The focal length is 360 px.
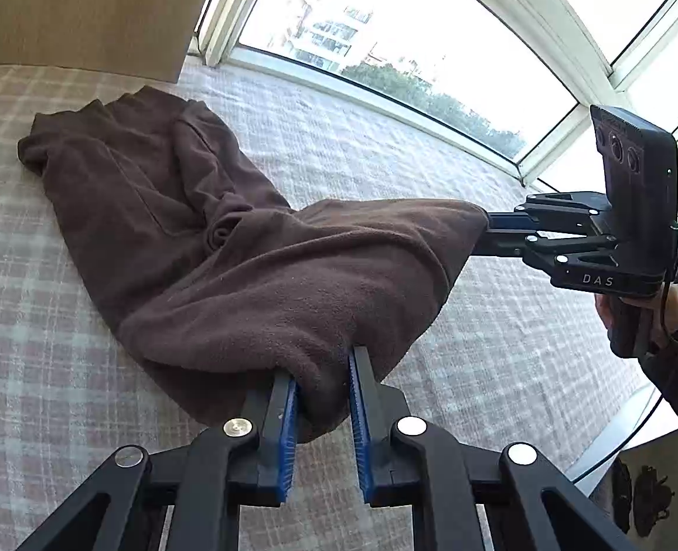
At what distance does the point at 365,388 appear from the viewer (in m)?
0.10

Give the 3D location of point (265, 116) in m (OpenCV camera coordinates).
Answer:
(-0.105, -0.228, 0.473)

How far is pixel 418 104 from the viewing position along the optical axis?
2.506 feet

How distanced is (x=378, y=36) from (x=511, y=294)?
1.796 feet

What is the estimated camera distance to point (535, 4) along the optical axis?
51.0 centimetres

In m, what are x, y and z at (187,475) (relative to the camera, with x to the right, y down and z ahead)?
(-0.032, 0.043, 0.063)

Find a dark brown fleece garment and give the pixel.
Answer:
[214, 275]

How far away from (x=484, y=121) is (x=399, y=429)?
3.217 ft

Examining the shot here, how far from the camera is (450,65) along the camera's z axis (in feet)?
2.25

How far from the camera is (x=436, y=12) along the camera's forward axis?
1.844 feet

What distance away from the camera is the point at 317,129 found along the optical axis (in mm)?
521

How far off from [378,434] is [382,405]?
0.041 ft

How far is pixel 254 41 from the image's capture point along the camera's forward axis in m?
0.53

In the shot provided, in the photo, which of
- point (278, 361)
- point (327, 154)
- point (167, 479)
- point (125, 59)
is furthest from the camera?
point (327, 154)

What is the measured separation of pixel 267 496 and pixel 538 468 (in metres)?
0.06

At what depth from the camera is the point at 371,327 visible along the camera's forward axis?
139 millimetres

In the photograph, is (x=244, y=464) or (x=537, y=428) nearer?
(x=244, y=464)

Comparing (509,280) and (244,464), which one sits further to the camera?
(509,280)
